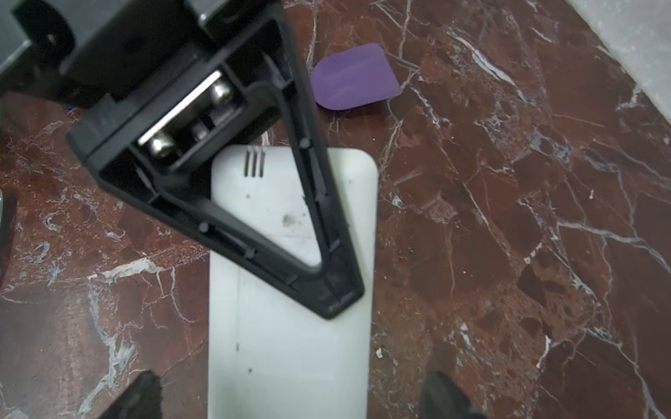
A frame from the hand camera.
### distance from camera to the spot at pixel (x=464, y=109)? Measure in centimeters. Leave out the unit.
40.6

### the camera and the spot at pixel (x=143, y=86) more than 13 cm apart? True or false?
False.

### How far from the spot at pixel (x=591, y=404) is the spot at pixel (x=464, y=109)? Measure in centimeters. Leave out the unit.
26.3

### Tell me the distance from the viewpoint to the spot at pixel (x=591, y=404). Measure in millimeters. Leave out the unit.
302

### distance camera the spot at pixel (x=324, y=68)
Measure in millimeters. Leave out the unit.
367

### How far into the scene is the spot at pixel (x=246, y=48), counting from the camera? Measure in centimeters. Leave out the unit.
8.5

